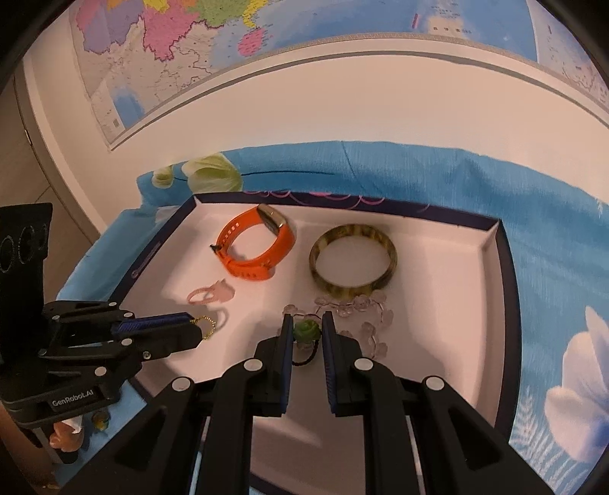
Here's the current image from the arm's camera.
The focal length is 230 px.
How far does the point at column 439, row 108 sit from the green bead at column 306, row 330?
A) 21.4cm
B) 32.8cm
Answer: A) 21.4cm
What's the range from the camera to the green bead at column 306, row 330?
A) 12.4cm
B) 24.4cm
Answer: A) 12.4cm
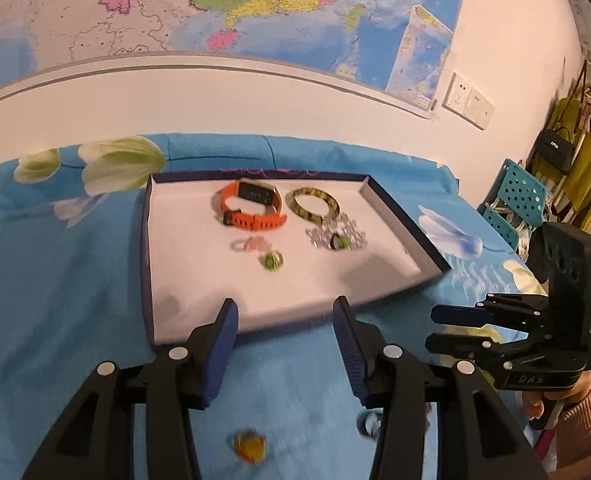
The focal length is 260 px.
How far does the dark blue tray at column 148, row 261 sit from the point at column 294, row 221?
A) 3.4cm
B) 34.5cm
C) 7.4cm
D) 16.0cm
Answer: D) 16.0cm
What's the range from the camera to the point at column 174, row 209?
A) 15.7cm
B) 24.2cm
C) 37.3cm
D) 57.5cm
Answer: B) 24.2cm
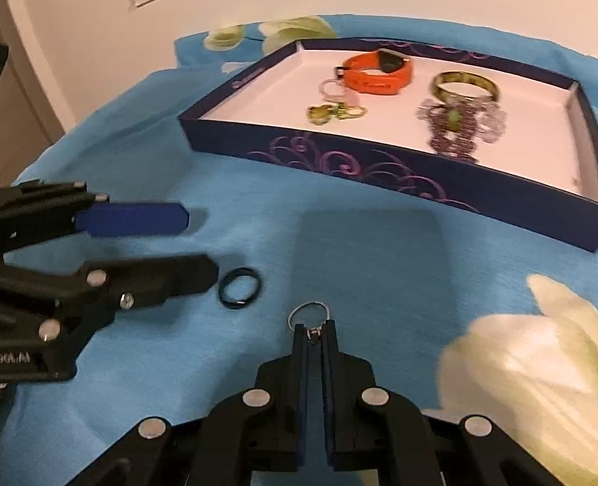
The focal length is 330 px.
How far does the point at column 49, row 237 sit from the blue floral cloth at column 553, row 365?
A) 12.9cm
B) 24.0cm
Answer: B) 24.0cm
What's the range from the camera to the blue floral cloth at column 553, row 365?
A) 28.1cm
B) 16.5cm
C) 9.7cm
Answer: C) 9.7cm
